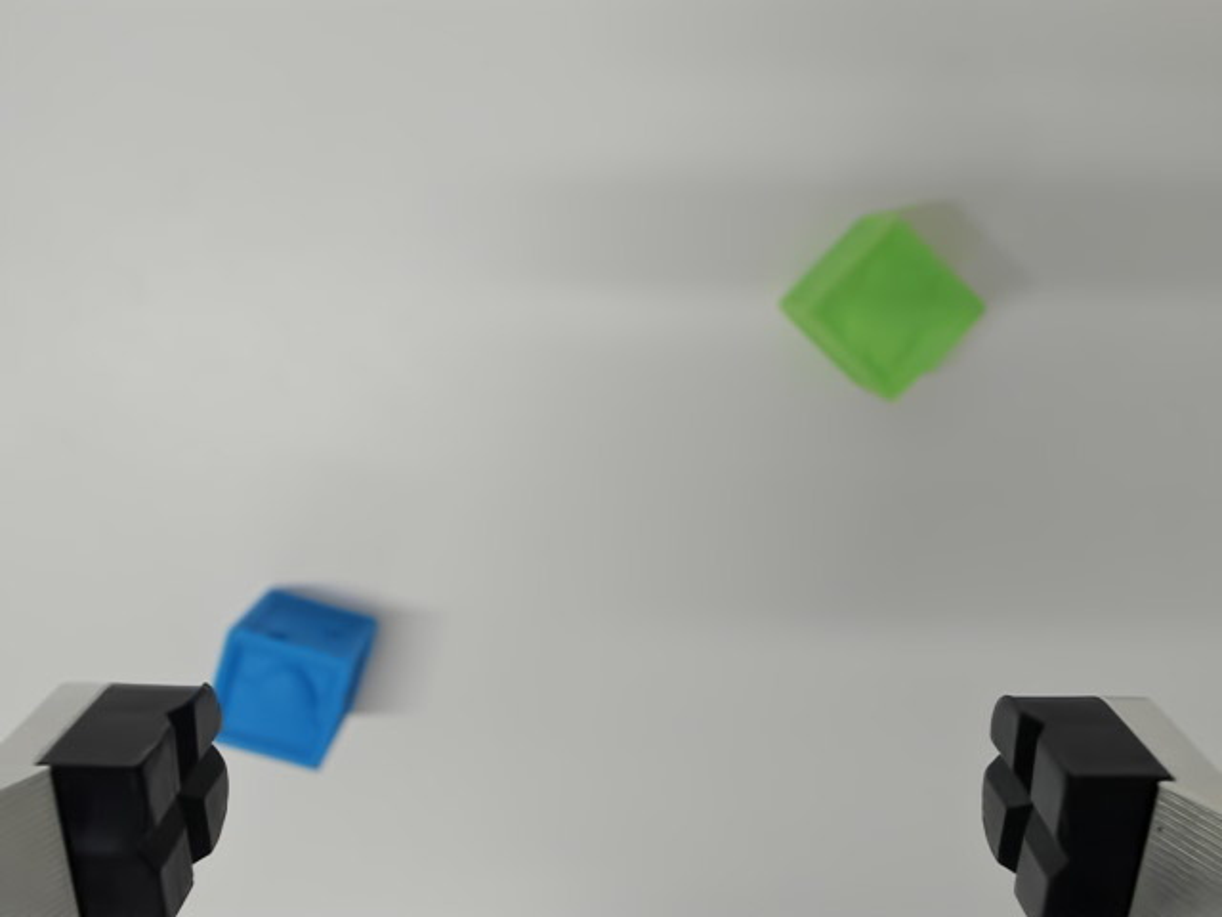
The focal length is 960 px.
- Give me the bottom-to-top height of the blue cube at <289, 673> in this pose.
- 47 mm.
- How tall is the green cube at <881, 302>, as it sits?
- 48 mm.
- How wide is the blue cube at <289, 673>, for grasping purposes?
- 59 mm.
